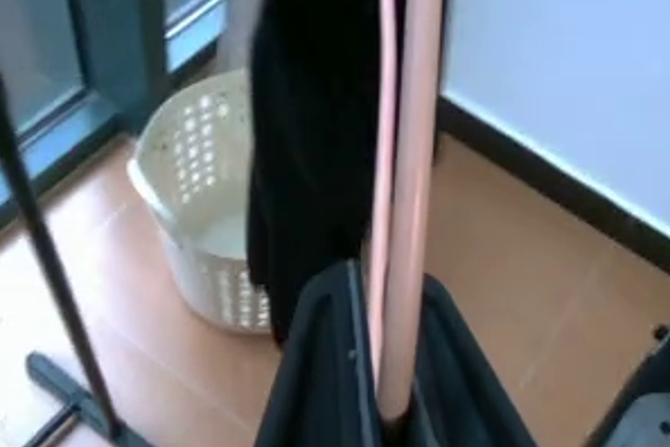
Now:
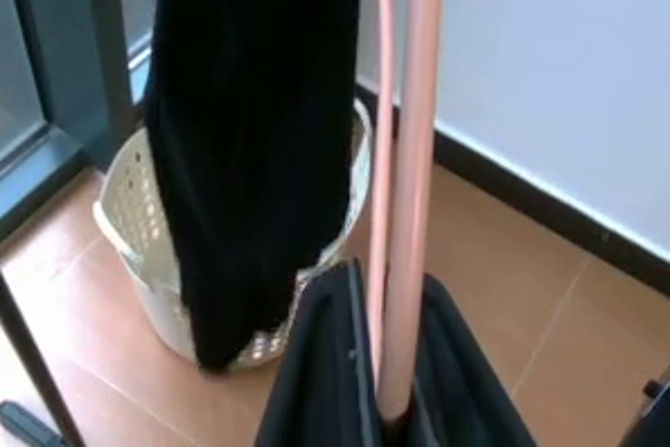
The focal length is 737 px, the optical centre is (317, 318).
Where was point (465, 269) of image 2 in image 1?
[488, 250]
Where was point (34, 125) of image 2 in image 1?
[73, 89]
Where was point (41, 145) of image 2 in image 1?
[78, 109]
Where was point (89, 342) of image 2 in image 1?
[116, 301]
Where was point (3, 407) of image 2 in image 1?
[31, 358]
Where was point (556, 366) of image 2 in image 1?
[573, 349]
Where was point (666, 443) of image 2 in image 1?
out of view
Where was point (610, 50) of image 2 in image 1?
[643, 35]
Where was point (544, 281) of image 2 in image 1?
[566, 265]
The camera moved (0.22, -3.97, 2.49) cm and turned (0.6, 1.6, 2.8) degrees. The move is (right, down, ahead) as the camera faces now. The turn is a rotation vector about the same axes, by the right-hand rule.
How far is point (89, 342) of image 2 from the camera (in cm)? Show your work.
In image 1: (116, 301)
Lens distortion: small
Without the rotation = (116, 301) rotated by (-0.6, -1.6, -2.8) degrees = (93, 319)
Parallax in y = 319 - 342 = -23 px
Pixels from centre = 319 - 318 = 1 px
Depth = (focal length * move down - pixels from centre * move ahead) / parallax = (737 * (-3.97) - 1 * 2.49) / (-23) = (-2925.89 - 2.49) / (-23) = -2928.38 / (-23) = 127.3 cm
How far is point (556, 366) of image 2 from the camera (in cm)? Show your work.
In image 1: (573, 349)
Lens distortion: small
Without the rotation = (573, 349) rotated by (-0.6, -1.6, -2.8) degrees = (552, 344)
Parallax in y = 344 - 366 = -22 px
Pixels from centre = 344 - 318 = 26 px
Depth = (focal length * move down - pixels from centre * move ahead) / parallax = (737 * (-3.97) - 26 * 2.49) / (-22) = (-2925.89 - 64.74) / (-22) = -2990.63 / (-22) = 135.9 cm
